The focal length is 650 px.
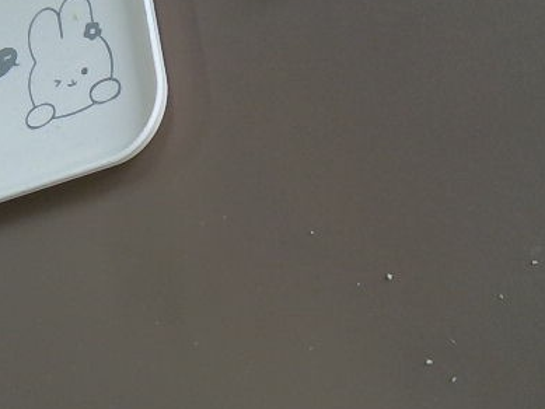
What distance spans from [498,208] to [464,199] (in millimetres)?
13

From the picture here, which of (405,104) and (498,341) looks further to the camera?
(405,104)

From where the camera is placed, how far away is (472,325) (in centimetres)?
25.2

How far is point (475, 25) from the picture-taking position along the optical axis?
0.268 meters

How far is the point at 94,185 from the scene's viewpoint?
325 millimetres

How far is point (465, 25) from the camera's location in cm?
26.9

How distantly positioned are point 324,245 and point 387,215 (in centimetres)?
3.0

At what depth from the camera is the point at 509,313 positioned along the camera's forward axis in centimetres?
24.8

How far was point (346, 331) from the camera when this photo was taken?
269 millimetres

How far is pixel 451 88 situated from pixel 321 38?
0.202ft

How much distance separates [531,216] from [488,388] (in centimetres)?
6.8

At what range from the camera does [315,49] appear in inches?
11.47

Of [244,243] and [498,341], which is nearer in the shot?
[498,341]

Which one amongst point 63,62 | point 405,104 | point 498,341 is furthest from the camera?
point 63,62

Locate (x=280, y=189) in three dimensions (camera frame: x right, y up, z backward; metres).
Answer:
(0.004, 0.006, -0.289)

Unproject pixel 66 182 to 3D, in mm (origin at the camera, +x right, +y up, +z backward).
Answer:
(-106, 11, -332)

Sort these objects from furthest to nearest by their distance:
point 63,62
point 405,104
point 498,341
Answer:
point 63,62 → point 405,104 → point 498,341

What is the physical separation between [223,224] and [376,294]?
0.077 metres

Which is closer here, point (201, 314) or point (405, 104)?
point (405, 104)

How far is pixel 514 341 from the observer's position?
0.246 metres

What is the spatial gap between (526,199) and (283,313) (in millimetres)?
108

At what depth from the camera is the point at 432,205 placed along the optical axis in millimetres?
264

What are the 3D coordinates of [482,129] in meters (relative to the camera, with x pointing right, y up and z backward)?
(0.082, 0.029, -0.261)
